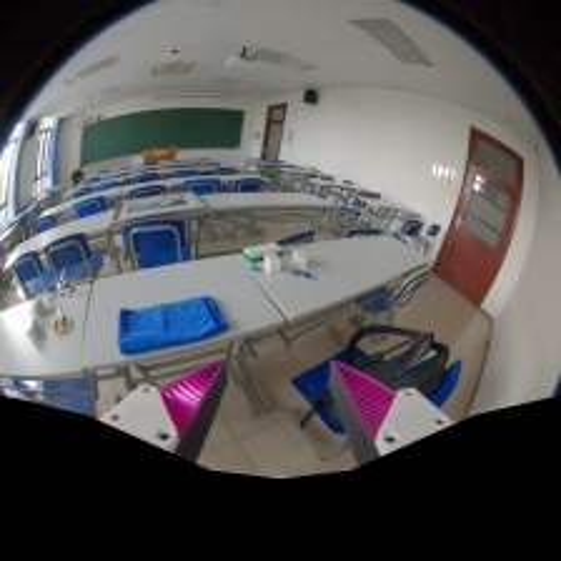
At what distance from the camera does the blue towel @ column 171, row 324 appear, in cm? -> 51.5
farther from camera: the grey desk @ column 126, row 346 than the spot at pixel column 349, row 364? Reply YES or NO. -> NO
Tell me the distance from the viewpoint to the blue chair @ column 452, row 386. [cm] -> 46.0
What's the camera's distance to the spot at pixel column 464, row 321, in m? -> 2.135
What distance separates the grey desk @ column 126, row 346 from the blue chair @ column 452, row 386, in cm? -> 93.5
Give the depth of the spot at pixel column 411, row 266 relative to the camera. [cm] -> 110.0
